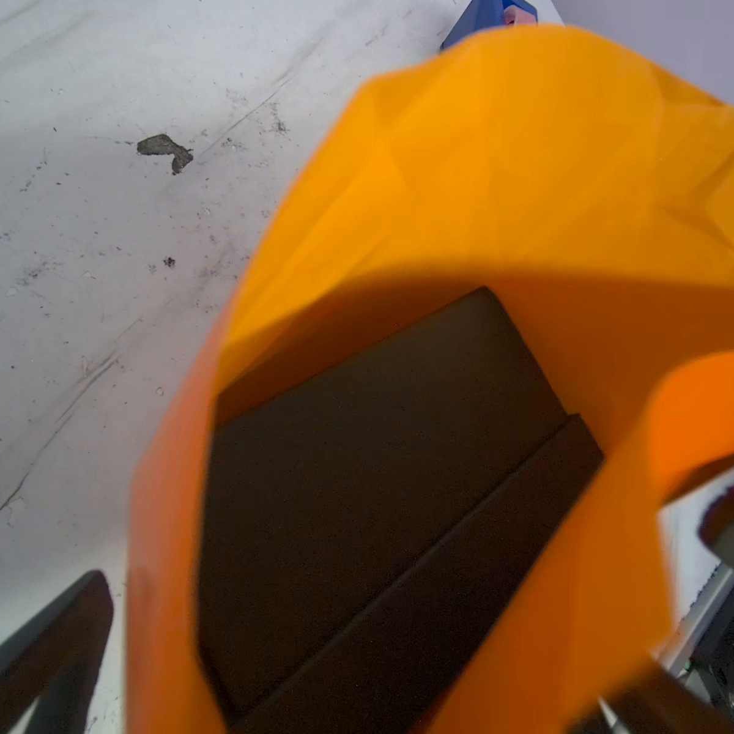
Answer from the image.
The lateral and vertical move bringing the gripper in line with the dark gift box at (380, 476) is 1.7 cm right and 1.2 cm up.
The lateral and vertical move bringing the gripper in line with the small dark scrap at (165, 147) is 9.5 cm left and 8.4 cm up.
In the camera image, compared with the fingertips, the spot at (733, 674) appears lower.
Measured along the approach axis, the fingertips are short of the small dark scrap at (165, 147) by 23.0 cm.
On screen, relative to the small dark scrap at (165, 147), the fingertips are lower.
